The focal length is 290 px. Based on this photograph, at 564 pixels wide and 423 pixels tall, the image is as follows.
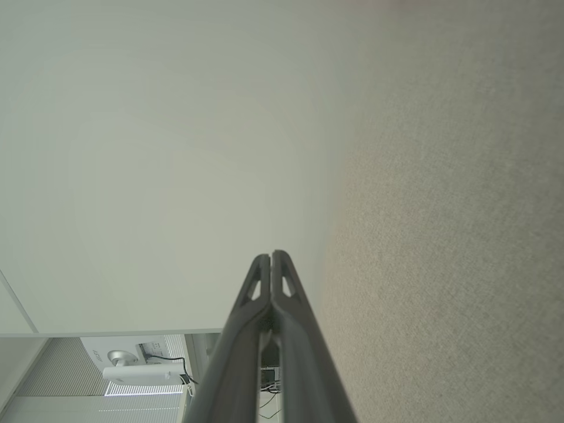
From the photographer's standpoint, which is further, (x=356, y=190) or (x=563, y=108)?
(x=356, y=190)

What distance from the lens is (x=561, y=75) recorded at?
12.4 cm

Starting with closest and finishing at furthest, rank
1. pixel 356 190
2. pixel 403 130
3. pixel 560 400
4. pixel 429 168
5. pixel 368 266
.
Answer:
pixel 560 400, pixel 429 168, pixel 403 130, pixel 368 266, pixel 356 190

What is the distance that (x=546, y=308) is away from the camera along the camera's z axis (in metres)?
0.124

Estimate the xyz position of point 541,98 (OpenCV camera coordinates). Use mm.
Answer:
(114, -49, 132)

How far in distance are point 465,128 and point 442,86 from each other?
0.132 ft

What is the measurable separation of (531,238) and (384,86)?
199mm

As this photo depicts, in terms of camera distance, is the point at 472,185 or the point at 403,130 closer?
the point at 472,185

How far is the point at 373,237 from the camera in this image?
0.286m

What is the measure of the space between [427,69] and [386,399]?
0.890 ft

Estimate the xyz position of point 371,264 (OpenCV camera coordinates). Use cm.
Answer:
(8.9, 5.4, 29.1)

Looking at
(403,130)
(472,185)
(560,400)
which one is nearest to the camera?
(560,400)

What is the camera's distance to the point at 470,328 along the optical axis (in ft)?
0.533

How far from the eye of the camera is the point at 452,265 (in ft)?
0.586

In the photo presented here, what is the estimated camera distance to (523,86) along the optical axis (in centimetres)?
14.1

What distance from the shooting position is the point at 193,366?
115.3 centimetres

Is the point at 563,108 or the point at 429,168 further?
the point at 429,168

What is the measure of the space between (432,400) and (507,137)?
0.560 ft

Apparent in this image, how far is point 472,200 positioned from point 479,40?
3.51 inches

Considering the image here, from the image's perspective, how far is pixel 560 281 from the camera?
0.119 meters

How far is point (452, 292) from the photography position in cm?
17.7

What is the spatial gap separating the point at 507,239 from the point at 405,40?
0.186 meters

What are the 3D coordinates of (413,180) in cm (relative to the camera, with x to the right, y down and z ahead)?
(9.9, -2.3, 22.5)
